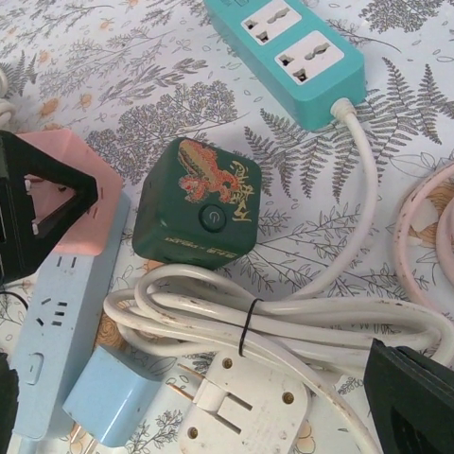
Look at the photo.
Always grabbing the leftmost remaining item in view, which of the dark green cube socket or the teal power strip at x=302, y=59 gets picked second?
the teal power strip
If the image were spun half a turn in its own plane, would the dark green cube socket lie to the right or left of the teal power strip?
right
